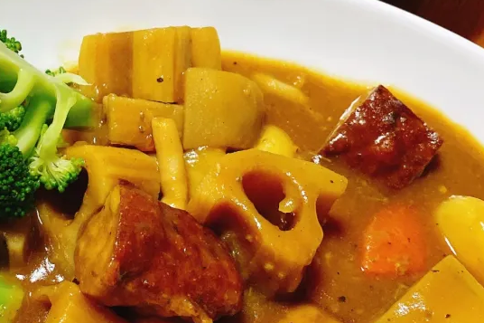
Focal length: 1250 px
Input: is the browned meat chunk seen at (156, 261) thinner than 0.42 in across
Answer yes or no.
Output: No.
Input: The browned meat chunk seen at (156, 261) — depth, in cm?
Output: 26.4 cm.
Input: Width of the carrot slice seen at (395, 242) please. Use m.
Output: 0.016 m.
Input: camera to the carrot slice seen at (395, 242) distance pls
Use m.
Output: 0.301 m.
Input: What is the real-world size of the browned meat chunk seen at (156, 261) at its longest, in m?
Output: 0.037 m.
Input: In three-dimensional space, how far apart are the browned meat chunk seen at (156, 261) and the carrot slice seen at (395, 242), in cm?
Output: 6.9 cm.
